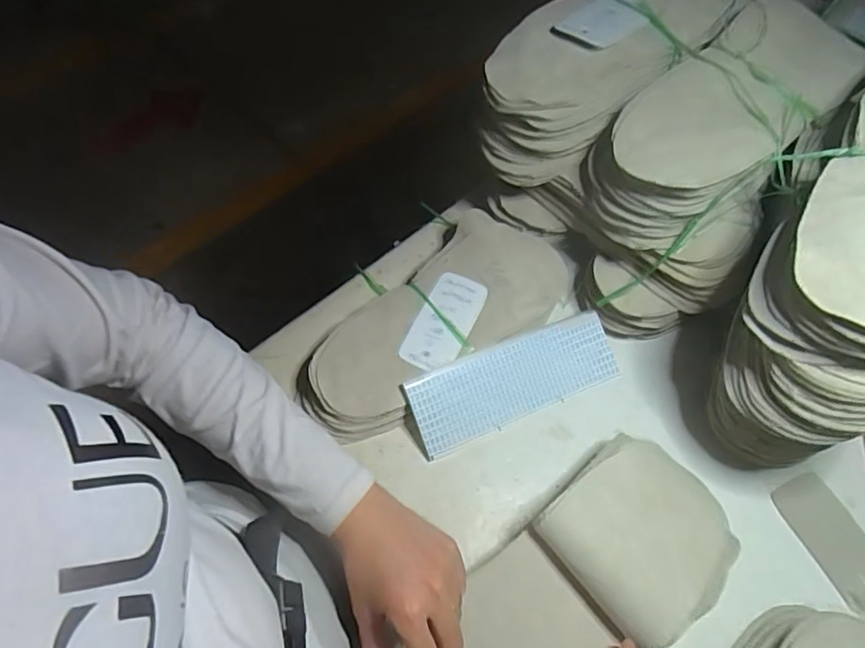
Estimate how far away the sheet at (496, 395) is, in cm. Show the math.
Edges: (414, 423), (605, 334)
Physical size ≈ 19.5 cm
Apparent size = sqrt((605 - 414)^2 + (423 - 334)^2) = 211 px
Focal length ≈ 550 px
Distance = focal length * physical size / apparent size = 550 * 19.5 / 211 = 50.8 cm
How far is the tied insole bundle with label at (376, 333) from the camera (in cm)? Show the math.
Edges: (326, 429), (544, 238)
Physical size ≈ 27.5 cm
Apparent size = sqrt((544 - 326)^2 + (429 - 238)^2) = 290 px
Distance = focal length * physical size / apparent size = 550 * 27.5 / 290 = 52.2 cm
